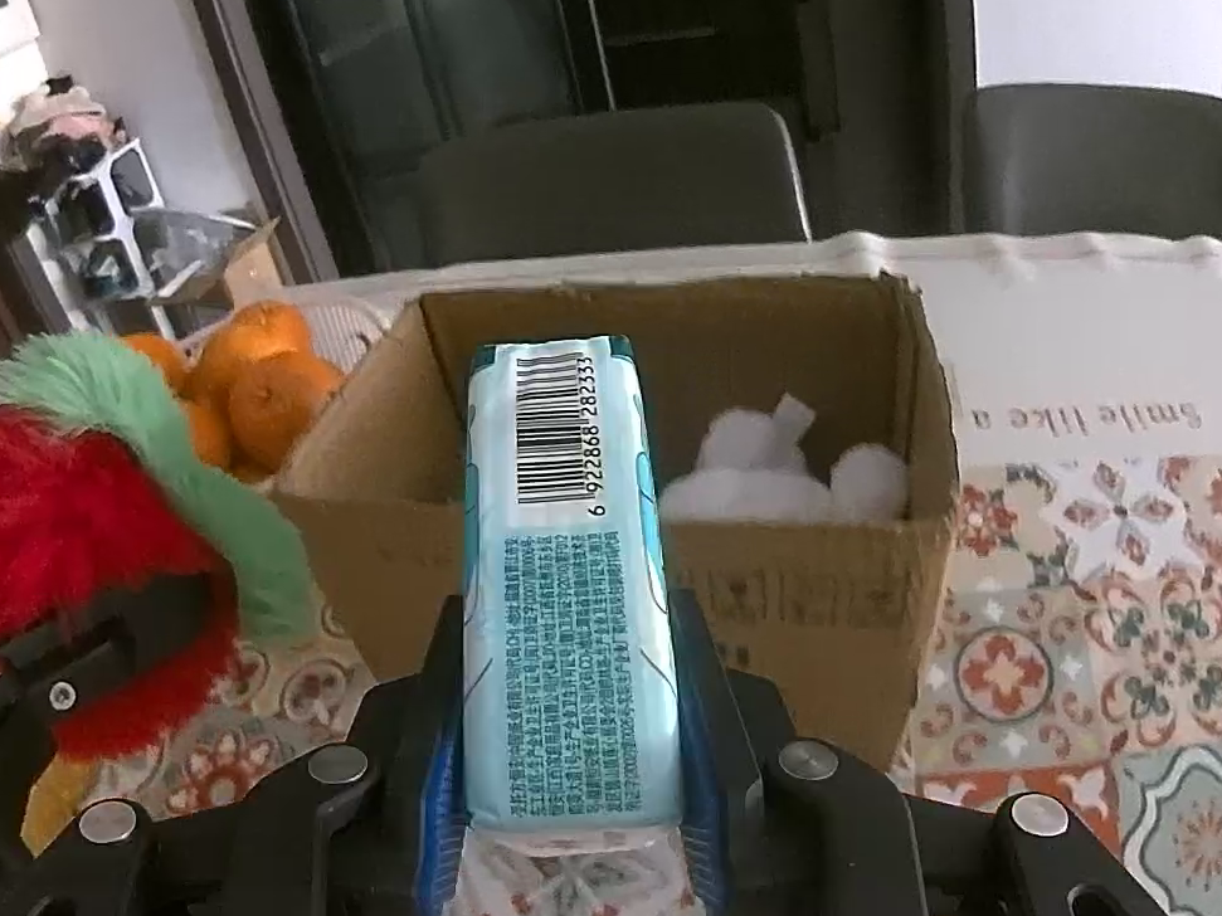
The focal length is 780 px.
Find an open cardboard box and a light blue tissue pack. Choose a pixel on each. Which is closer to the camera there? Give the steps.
Open cardboard box: pixel (807, 593), depth: about 21.7 cm
Light blue tissue pack: pixel (561, 569), depth: about 9.4 cm
Depths: 9.4 < 21.7
Closer to the camera: light blue tissue pack
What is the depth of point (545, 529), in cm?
9.7
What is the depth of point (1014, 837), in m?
0.060
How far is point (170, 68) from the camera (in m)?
1.519
